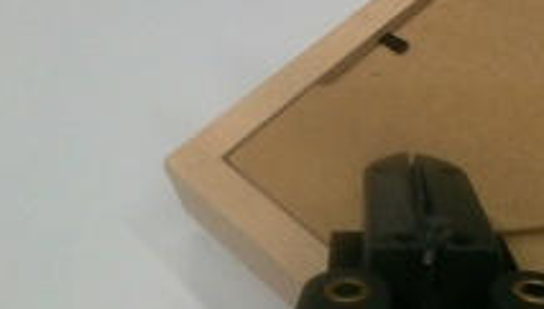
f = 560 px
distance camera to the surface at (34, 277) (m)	0.14
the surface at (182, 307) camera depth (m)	0.13
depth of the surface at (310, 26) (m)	0.18
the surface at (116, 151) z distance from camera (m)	0.16
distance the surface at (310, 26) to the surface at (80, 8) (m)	0.08
